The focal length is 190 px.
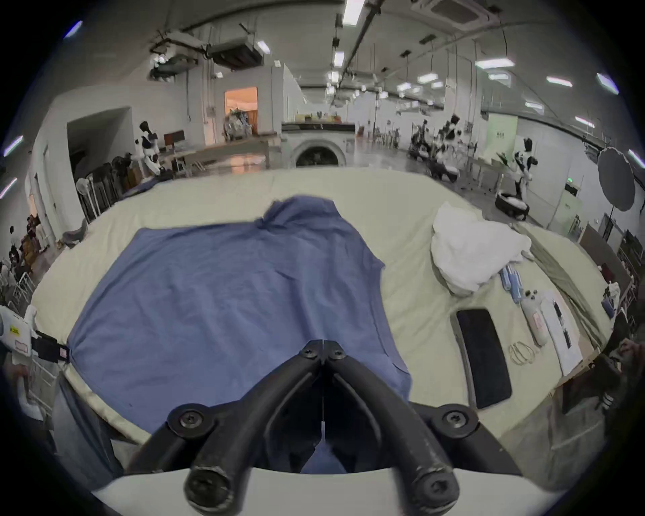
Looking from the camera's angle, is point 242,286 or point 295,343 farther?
point 242,286

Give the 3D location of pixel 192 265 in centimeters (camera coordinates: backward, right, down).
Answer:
(-33.3, -26.7, 1.5)

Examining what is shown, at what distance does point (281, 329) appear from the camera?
24.2 centimetres

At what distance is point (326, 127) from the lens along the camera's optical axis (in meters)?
1.233

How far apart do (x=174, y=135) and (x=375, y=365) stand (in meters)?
6.323

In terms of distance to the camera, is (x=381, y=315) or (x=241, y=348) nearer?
(x=241, y=348)

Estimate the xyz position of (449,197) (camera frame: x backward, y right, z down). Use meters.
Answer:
(-0.686, 0.555, -0.267)

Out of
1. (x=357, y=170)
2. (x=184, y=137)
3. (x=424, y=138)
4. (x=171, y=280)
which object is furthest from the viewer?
(x=424, y=138)

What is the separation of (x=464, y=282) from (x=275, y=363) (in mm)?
319

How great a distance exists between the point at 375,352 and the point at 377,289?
10.2 centimetres

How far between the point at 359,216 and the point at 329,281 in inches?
9.86

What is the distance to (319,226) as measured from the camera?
421 mm

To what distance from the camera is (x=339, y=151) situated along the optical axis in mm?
1359

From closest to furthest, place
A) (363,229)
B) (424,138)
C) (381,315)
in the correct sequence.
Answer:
(381,315), (363,229), (424,138)

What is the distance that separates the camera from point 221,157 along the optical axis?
1.234 meters

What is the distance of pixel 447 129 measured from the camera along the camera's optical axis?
2.864 metres

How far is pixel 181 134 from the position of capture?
3709 millimetres

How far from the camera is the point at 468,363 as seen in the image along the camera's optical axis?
0.178m

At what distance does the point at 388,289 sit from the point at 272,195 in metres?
0.485

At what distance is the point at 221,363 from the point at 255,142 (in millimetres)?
1392

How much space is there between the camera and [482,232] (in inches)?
15.65

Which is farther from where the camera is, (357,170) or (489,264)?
(357,170)

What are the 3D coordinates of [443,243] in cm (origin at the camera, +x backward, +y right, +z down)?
(-34.8, 25.4, -3.1)
